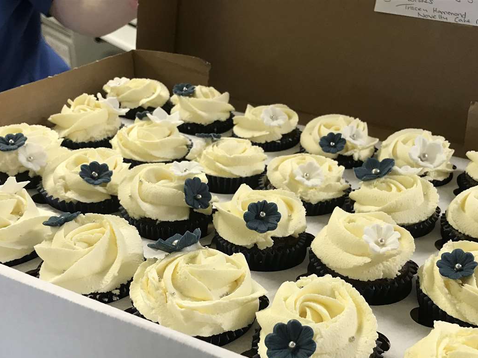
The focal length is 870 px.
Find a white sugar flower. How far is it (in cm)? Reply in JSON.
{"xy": [381, 238], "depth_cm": 51.0}
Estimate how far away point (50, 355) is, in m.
0.44
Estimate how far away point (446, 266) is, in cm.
49.6
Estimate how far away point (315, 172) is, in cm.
60.7
